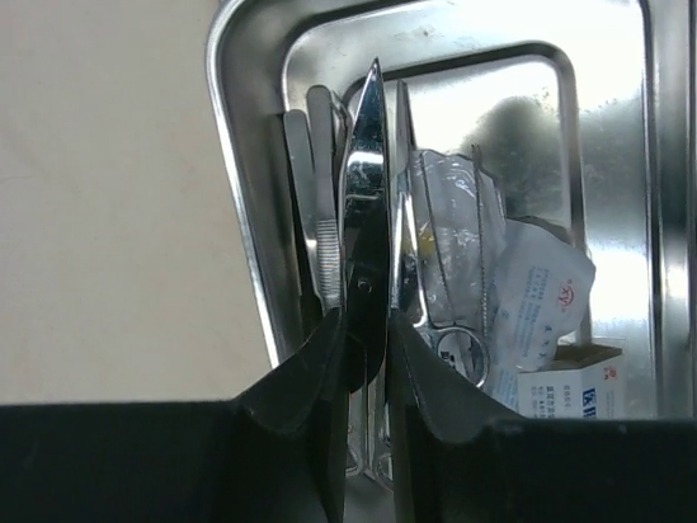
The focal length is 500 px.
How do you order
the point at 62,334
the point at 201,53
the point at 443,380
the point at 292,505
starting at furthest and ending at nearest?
the point at 62,334, the point at 201,53, the point at 443,380, the point at 292,505

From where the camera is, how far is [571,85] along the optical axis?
0.184 m

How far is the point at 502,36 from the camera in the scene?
0.187 meters

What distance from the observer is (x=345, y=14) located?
202 millimetres

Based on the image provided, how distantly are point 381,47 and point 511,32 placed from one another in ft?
0.167

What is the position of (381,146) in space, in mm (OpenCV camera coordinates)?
(8, -29, 127)

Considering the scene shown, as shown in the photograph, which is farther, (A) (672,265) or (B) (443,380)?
(A) (672,265)

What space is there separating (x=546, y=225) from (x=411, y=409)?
0.150 meters

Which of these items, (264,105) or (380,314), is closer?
(380,314)

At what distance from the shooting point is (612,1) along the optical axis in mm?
173

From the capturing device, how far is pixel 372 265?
5.15 inches

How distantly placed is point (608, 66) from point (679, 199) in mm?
55

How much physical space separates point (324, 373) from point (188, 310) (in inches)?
7.51

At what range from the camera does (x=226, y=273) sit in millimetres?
252

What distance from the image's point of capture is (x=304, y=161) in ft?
0.735

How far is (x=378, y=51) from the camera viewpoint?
7.99 inches

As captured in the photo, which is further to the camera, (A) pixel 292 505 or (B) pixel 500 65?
(B) pixel 500 65

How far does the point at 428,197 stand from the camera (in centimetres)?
20.5

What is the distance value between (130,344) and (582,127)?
0.832 ft

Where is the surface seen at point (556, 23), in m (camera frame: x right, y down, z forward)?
(0.077, -0.089, 0.180)

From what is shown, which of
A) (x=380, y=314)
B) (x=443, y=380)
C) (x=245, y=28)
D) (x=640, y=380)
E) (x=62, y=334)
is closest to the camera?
(x=443, y=380)

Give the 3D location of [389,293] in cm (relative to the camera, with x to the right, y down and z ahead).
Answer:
(1.1, 0.9, 13.2)

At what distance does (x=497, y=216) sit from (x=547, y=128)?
0.128 ft
